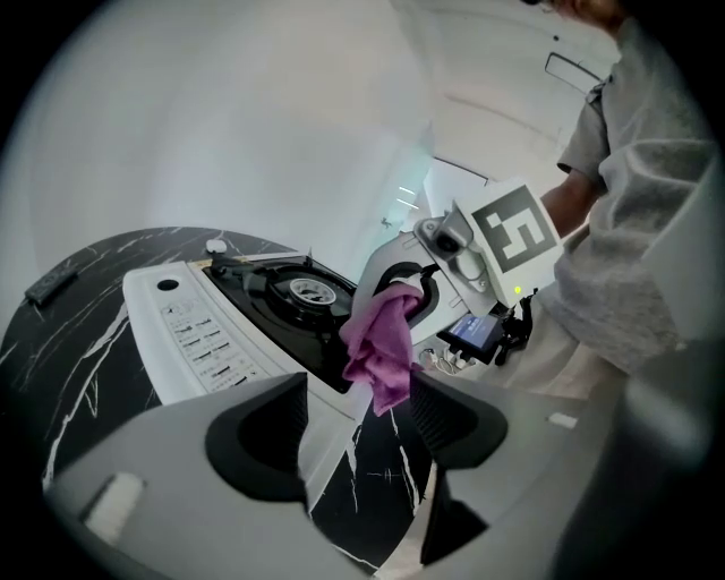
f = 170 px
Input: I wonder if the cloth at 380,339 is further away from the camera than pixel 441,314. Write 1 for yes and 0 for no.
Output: 0
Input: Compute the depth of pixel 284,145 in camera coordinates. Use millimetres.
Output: 656
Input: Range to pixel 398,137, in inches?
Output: 48.8
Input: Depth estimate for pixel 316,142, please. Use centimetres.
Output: 76.9
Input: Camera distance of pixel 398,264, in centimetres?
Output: 15.2
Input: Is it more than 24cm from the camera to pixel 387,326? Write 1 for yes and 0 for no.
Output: 0
